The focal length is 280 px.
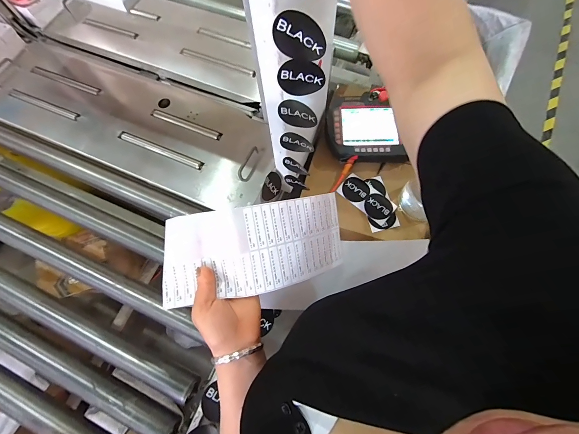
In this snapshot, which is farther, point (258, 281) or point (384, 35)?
point (258, 281)

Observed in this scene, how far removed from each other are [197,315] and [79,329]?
49.6cm

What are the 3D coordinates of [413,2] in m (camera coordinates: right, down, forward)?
(0.095, -0.165, 0.218)

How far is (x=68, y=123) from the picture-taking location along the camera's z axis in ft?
2.671

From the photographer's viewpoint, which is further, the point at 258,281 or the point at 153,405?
the point at 153,405

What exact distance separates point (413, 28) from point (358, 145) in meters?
0.598

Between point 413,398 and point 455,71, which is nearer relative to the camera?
point 413,398

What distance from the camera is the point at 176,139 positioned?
783 millimetres

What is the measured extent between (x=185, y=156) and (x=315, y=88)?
434 millimetres

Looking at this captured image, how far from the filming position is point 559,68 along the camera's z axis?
171.1 cm

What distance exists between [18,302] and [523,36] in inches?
71.12

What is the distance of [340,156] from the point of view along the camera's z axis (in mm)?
809

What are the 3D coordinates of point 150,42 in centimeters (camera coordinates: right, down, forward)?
(-45.1, -56.6, 91.9)

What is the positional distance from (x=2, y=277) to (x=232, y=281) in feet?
2.340

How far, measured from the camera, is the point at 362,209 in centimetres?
82.8

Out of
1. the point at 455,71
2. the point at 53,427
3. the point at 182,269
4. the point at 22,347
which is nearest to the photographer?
the point at 455,71

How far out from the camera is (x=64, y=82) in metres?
0.876

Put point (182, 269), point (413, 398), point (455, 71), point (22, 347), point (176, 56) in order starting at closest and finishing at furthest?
point (413, 398)
point (455, 71)
point (182, 269)
point (22, 347)
point (176, 56)

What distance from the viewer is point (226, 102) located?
2.705ft

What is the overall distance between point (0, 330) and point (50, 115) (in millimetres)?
587

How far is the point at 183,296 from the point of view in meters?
0.331

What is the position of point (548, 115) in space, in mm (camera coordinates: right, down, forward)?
(1514, -594, 1654)

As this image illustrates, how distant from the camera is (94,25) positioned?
1006 mm
